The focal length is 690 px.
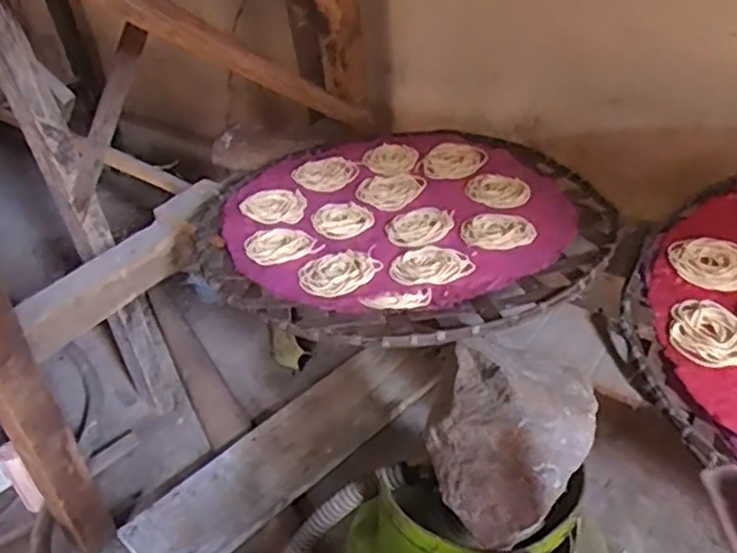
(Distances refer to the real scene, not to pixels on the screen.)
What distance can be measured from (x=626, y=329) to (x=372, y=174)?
34.1 centimetres

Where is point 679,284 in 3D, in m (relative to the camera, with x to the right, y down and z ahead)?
(0.283, 0.007, 0.630)

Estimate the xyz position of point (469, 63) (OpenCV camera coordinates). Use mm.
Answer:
(157, -330, 1074)

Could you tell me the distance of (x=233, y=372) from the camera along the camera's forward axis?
3.865 feet

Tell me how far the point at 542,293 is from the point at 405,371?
0.537 m

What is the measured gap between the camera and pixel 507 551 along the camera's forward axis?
526 mm

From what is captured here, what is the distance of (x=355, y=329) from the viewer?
56.4cm

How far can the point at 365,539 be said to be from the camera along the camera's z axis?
66.9 centimetres

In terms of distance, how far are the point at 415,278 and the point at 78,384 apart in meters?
0.792

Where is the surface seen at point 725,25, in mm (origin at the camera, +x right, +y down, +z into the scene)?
(433, -304, 840)

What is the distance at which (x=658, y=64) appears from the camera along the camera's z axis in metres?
0.909

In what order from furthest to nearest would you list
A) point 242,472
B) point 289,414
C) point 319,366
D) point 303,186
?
point 319,366, point 289,414, point 242,472, point 303,186

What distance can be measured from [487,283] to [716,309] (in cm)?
19.9

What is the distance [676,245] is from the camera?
25.90 inches

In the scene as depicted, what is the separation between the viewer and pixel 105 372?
1.266 meters

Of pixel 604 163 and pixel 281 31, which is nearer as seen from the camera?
pixel 604 163

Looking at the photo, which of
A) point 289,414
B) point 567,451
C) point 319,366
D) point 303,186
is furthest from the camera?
point 319,366

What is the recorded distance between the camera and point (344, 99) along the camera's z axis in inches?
41.58

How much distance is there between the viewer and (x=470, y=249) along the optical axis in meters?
0.662

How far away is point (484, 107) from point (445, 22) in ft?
0.476

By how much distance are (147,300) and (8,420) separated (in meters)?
0.639

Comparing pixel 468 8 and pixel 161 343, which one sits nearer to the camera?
pixel 468 8
